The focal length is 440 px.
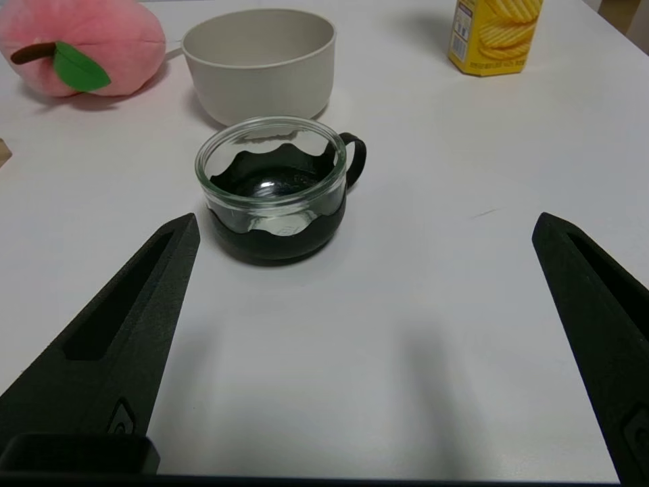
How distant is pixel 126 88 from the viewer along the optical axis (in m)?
0.378

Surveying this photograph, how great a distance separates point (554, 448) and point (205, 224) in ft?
0.683

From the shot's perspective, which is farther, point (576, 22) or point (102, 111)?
point (576, 22)

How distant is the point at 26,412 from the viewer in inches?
2.67

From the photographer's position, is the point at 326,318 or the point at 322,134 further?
the point at 322,134

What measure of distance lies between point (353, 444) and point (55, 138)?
0.325 m

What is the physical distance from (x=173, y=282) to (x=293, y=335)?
0.344ft

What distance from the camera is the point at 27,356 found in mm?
201

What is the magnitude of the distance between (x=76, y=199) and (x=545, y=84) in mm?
389

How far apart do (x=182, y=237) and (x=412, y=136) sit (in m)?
0.254

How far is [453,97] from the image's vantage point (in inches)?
14.75

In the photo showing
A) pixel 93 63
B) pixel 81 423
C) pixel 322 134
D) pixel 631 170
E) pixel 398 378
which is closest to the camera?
pixel 81 423

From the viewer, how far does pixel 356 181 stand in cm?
29.3

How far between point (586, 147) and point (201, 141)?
0.933 ft

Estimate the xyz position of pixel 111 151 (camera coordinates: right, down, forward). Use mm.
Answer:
(-159, -68, 329)

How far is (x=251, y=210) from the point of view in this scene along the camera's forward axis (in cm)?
21.3

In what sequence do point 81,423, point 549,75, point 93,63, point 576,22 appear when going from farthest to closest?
point 576,22 → point 549,75 → point 93,63 → point 81,423

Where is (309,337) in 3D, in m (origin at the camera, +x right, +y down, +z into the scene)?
(-0.007, 0.044, 0.204)

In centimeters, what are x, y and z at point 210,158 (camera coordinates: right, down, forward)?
(-6.2, -4.6, 23.9)

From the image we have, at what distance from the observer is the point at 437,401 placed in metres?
0.180

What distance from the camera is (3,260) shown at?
247 mm

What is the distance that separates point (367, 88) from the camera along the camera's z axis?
0.391m
